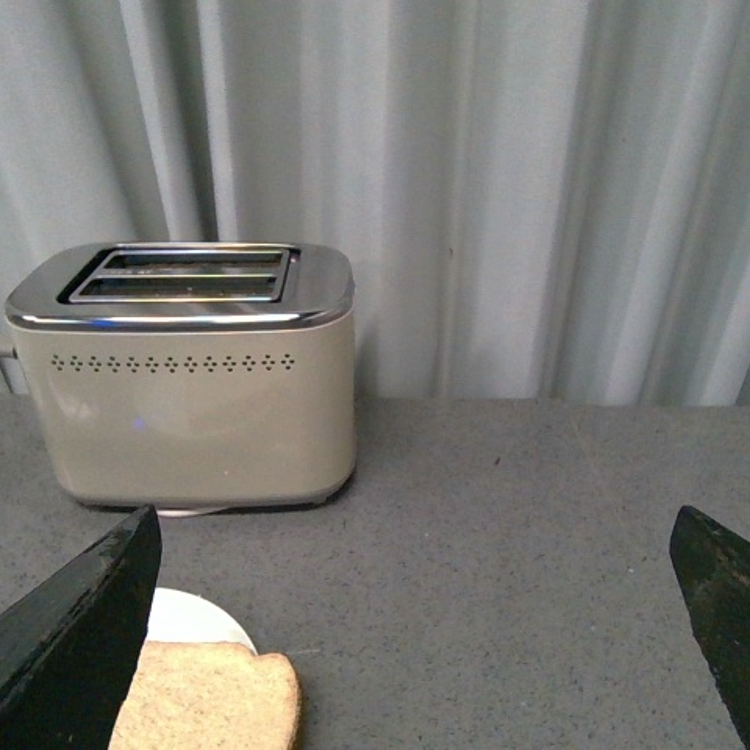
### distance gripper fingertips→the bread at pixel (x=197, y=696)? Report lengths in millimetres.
It's 309 mm.

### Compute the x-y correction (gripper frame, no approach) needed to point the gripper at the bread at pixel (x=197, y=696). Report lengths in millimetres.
The sideways and vertical offset from the gripper's axis to the bread at pixel (x=197, y=696) is 96 mm left and 259 mm down.

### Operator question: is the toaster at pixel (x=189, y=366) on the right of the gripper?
No.

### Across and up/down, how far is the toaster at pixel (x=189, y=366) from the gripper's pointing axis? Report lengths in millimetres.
It's 122 mm left and 136 mm down in the gripper's frame.

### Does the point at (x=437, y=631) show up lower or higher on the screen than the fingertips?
In the image, the point at (x=437, y=631) appears lower than the fingertips.

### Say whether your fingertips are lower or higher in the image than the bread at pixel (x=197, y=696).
The fingertips are higher in the image.

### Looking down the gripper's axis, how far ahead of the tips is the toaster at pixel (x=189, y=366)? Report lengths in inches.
The toaster at pixel (x=189, y=366): 11.9 in.

